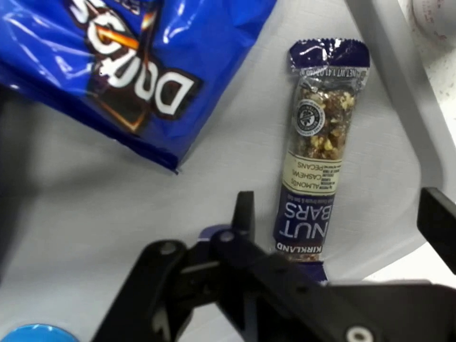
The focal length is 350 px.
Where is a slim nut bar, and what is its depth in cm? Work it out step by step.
Location: (319, 152)
Opposite edges: (312, 261), (331, 38)
Apparent size = √((331 - 312)² + (261 - 38)²) = 224 px
True size ≈ 14.2 cm
Depth = focal length · true size / apparent size = 350 · 14.2 / 224 = 22.2 cm
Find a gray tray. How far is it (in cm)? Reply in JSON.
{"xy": [374, 190], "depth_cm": 24.0}
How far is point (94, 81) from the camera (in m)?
0.136
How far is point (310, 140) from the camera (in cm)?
20.1
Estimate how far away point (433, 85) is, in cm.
21.8
